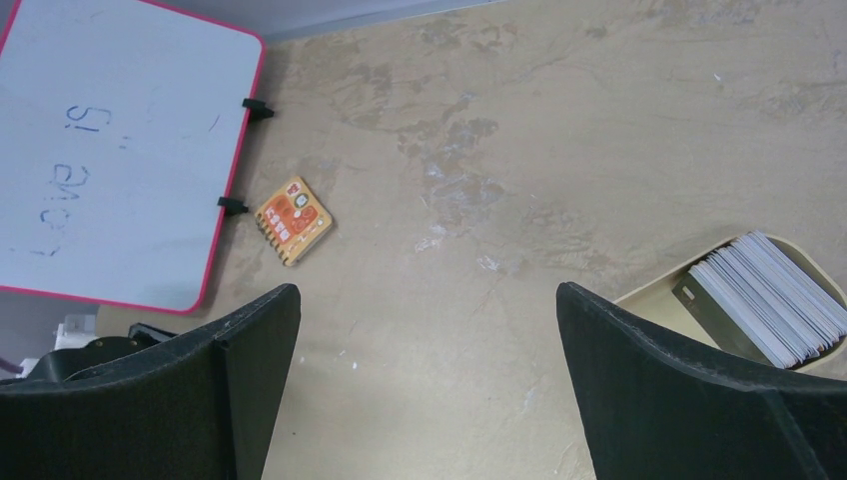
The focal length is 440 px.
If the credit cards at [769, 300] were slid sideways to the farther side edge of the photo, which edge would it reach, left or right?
left
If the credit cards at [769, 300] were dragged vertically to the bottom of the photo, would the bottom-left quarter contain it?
no
